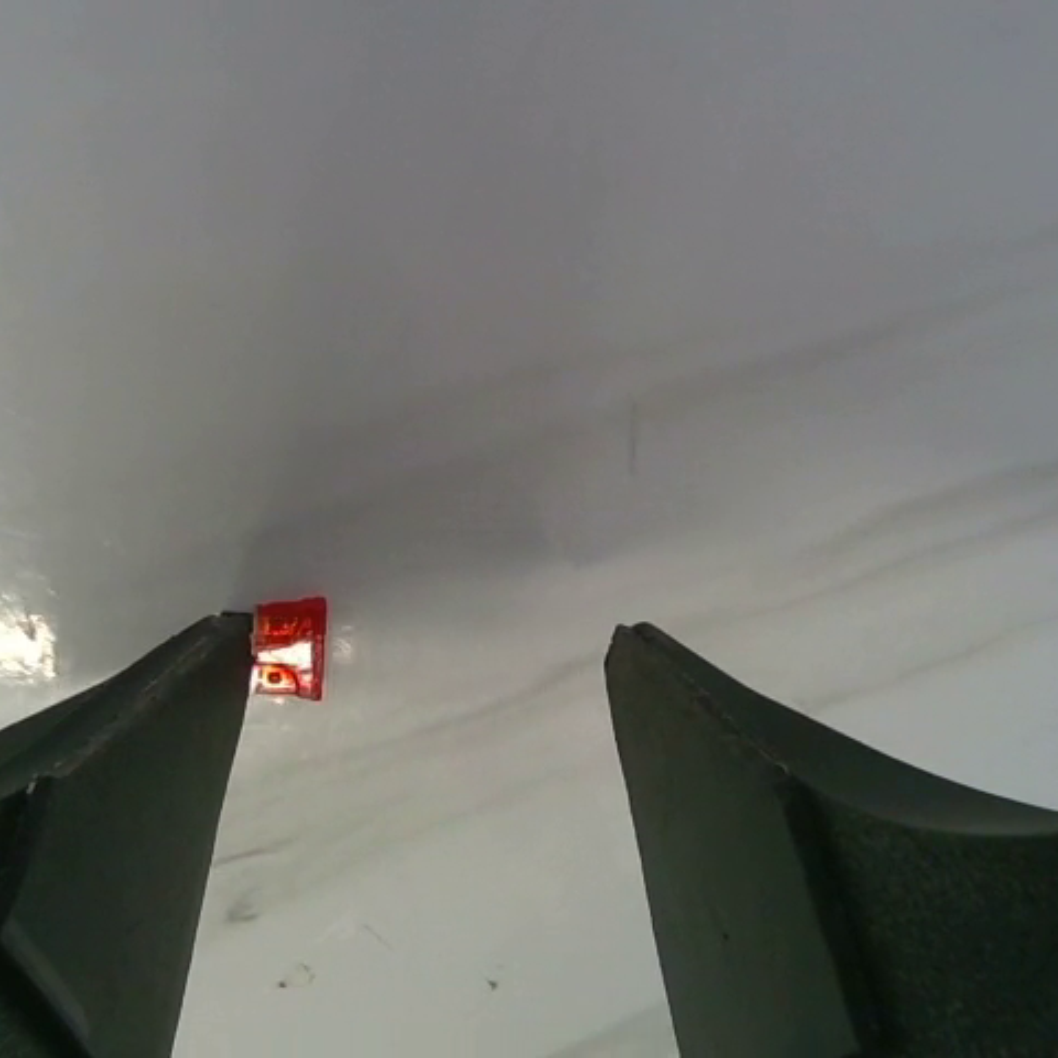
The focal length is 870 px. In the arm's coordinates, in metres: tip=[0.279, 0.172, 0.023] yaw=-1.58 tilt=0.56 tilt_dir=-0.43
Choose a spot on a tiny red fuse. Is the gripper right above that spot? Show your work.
Tiny red fuse: pixel (289, 629)
Going straight down, the gripper lands at: (399, 612)
Error right in the image ≈ -0.020 m
Error up in the image ≈ 0.000 m
Image right, in the arm's axes = (cos(yaw), sin(yaw)) = (cos(-1.58), sin(-1.58)) = (-0.009, -1.000)
Image up, in the arm's axes = (-sin(yaw), cos(yaw)) = (1.000, -0.009)
Move = error right × image right + error up × image up = -0.020 × (-0.009, -1.000) + 0.000 × (1.000, -0.009) = (0.000, 0.020) m
Goal = tip + move = (0.279, 0.172) + (0.000, 0.020) = (0.279, 0.192) m
Length of the move = √(0.000² + 0.020²) = 0.02000 m
Lined up (within 0.02 m)? 0.02000 ≥ 0.02, so no
